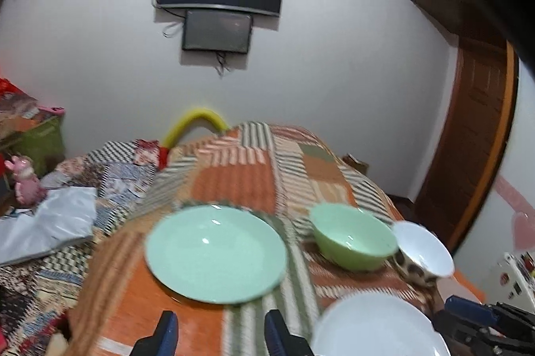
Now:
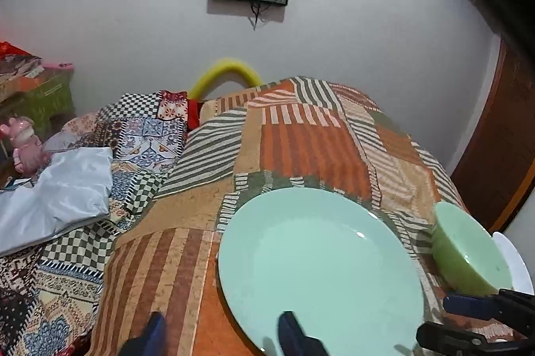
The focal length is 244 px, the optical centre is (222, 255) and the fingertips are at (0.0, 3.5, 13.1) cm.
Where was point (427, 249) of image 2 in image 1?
[312, 239]
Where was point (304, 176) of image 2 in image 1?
[221, 201]
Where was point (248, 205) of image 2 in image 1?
[174, 217]
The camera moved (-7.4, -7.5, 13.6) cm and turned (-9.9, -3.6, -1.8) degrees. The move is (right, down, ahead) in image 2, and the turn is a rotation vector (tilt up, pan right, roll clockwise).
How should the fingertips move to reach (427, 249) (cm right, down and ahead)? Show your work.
Same point in image 1: (312, 239)
Lens distortion: too large to triangulate
Depth by eye ~ 21.1 cm
Right of the camera ~ 24.0 cm
Down from the camera ~ -0.7 cm
Offset = (right, down, depth) - fingertips = (24.0, -0.7, 21.1) - (0.0, 3.5, 13.1) = (24.0, -4.2, 8.0) cm
Between the fingers? no
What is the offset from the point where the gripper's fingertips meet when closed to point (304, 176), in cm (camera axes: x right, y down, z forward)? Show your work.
Same point in image 1: (221, 201)
Lens distortion: too large to triangulate
Depth by eye ~ 27.6 cm
Right of the camera ~ 10.0 cm
Down from the camera ~ -9.7 cm
Offset = (right, down, depth) - fingertips = (10.0, -9.7, 27.6) - (0.0, 3.5, 13.1) = (10.0, -13.2, 14.5) cm
Between the fingers? no
